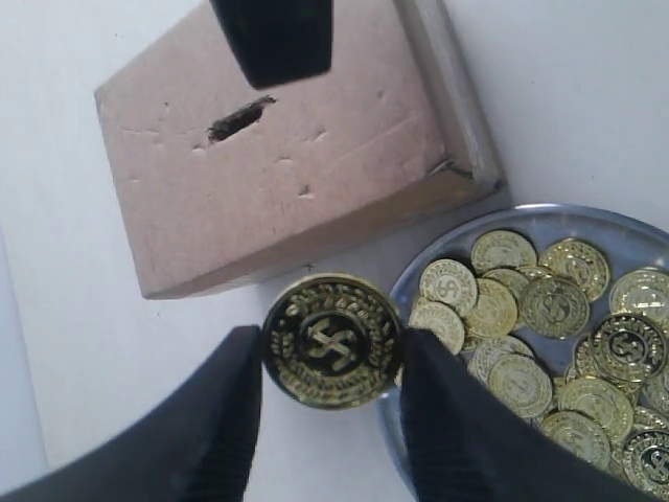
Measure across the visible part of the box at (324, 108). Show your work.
Physical size ≈ 20.6 cm
Opposite edges: (114, 182), (459, 62)
Apparent size = √((459 - 114)² + (182 - 62)²) = 365 px
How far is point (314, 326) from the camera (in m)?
0.119
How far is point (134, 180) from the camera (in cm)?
29.6
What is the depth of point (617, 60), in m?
0.261
